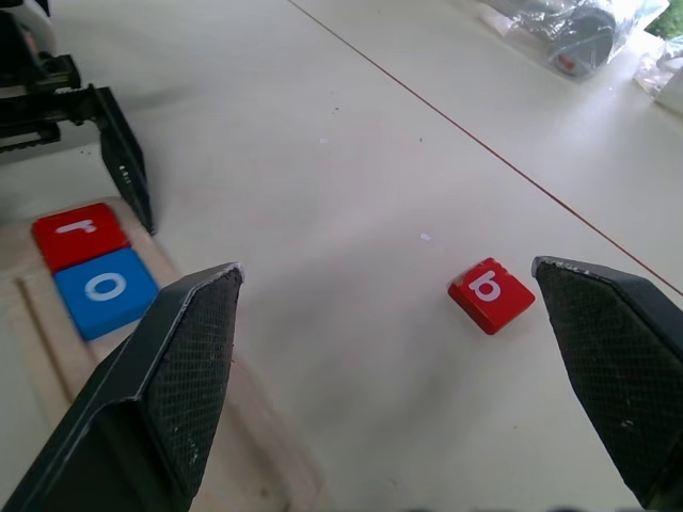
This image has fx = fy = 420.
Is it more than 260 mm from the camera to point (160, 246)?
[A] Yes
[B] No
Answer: B
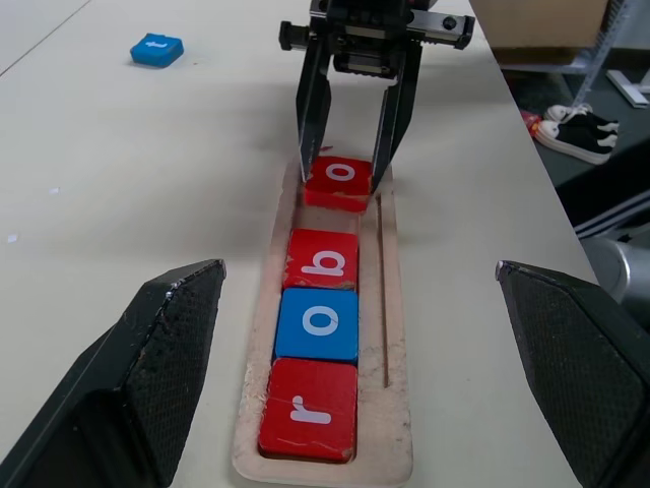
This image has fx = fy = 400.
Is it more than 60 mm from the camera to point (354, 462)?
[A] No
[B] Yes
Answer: B
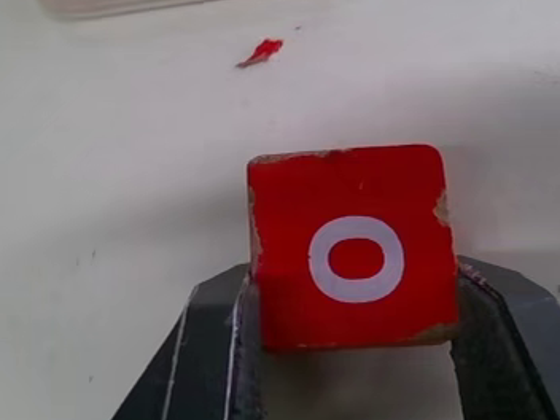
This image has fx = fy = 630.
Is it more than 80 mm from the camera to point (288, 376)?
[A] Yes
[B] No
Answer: A
